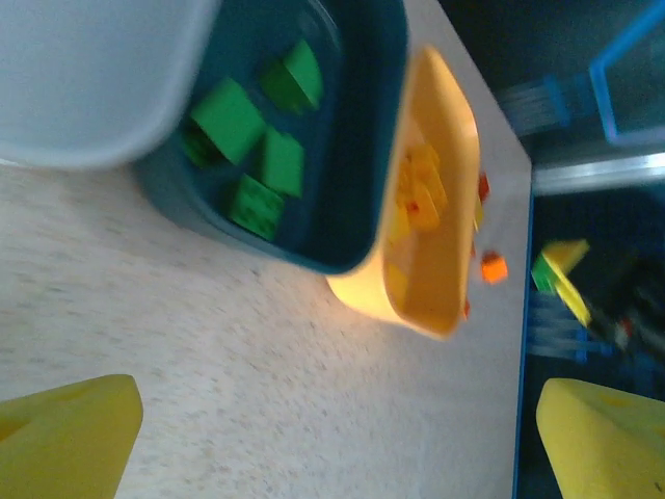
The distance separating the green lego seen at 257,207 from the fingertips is 18.1 cm.
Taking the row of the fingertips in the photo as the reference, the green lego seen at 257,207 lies above it.
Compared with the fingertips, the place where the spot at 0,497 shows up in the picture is lower.
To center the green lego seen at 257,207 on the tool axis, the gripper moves 5.2 cm to the left and 2.0 cm down.
